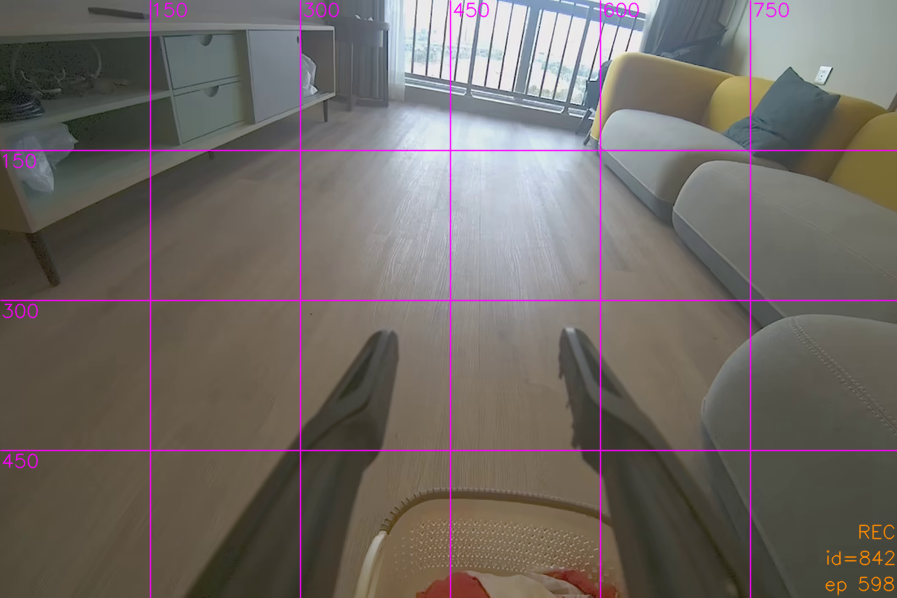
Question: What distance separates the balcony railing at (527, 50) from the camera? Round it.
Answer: 11 feet.

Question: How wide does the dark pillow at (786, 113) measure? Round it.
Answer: 1 foot.

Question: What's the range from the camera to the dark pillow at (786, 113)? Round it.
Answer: 6 feet.

